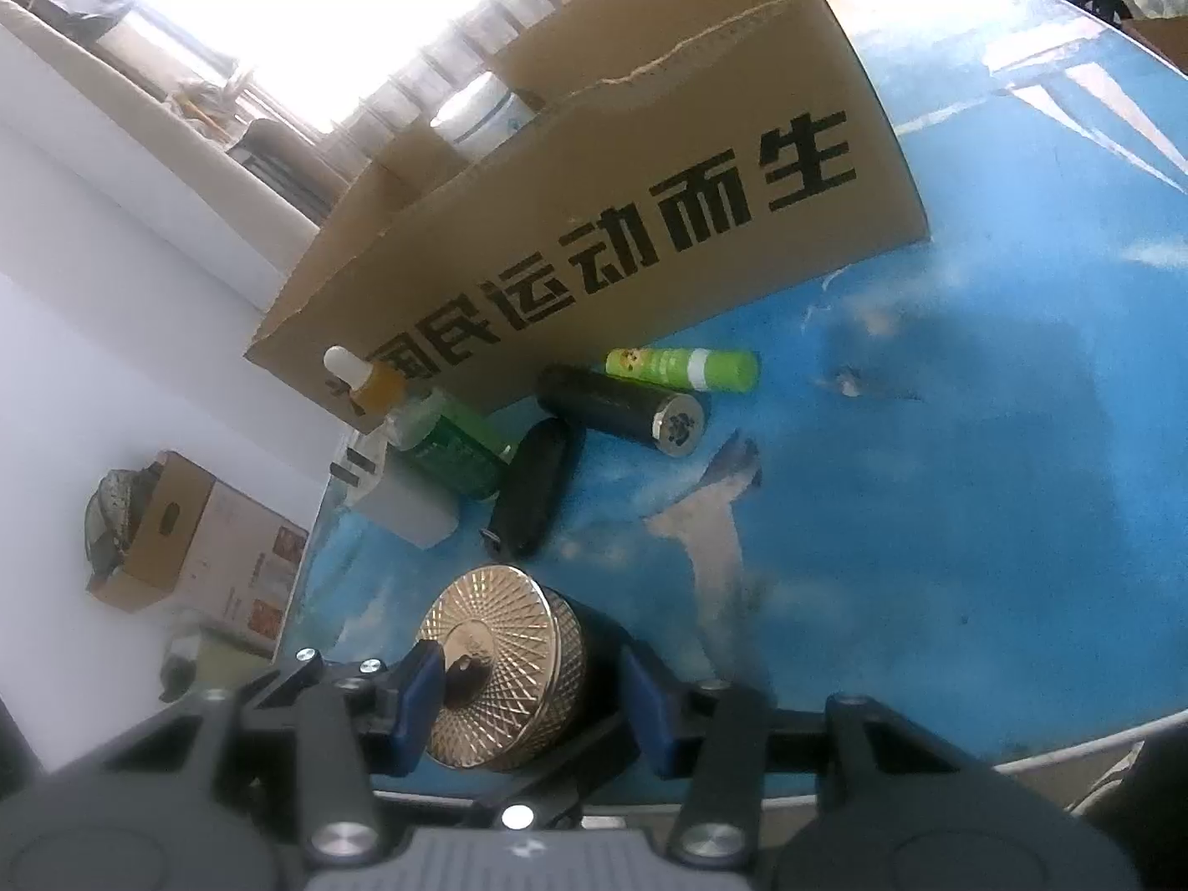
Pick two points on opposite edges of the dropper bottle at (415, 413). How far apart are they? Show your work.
Physical size ≈ 3.0 cm
Edge pixels: (393, 447), (433, 389)
Size in the image = √((433 - 393)² + (447 - 389)²) = 70 px
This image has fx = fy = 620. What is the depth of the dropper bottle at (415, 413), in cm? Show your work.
Distance from the camera = focal length · physical size / size in the image = 620 · 3.0 / 70 = 26.6 cm
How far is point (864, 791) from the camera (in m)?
0.061
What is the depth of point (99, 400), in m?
1.087
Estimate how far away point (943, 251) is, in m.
0.178
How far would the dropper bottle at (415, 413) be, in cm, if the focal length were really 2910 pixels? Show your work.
Distance from the camera = focal length · physical size / size in the image = 2910 · 3.0 / 70 = 124.7 cm
